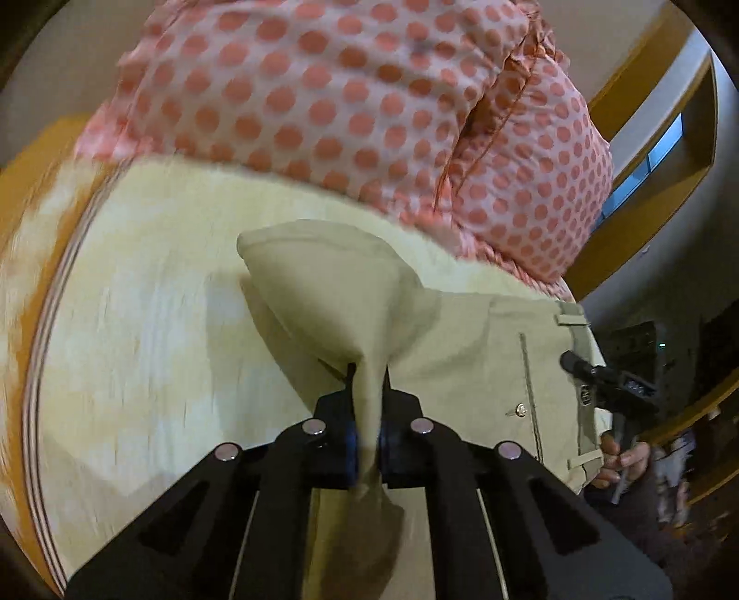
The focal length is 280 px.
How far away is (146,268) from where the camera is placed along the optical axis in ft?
0.494

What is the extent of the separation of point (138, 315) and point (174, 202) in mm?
113

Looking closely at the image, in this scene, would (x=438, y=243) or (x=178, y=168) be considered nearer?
(x=178, y=168)

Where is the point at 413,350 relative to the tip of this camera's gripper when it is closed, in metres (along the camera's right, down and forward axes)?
(0.029, -0.005, 0.050)

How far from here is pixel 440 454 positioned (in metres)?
0.064

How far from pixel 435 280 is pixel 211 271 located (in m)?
0.233

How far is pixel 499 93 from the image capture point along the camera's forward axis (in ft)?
1.096

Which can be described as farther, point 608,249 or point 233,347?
point 608,249

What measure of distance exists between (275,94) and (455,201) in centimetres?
31.6

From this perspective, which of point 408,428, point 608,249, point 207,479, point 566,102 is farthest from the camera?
point 608,249

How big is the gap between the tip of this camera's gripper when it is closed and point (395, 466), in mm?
65

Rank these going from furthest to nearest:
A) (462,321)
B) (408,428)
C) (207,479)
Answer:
(462,321), (408,428), (207,479)

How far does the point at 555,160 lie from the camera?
350mm

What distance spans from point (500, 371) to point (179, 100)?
15.11 inches

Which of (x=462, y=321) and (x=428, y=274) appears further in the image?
(x=428, y=274)

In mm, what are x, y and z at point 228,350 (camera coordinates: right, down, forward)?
(-84, 28, 155)

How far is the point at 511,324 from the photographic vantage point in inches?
9.56

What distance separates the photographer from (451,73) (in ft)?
0.822

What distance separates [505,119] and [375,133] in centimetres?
26.2

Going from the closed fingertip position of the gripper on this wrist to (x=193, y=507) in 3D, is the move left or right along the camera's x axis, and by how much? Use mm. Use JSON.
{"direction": "left", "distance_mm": 41}

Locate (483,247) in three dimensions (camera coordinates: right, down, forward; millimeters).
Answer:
(191, -93, 440)

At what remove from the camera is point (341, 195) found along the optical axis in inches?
12.36

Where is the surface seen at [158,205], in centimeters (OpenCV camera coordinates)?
(-17.7, -8.3, 18.1)

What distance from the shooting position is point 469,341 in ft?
0.657

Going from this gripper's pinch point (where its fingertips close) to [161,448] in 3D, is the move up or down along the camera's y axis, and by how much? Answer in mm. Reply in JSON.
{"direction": "down", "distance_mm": 40}

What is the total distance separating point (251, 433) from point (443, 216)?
360 millimetres

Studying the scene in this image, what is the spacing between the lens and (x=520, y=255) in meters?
0.475
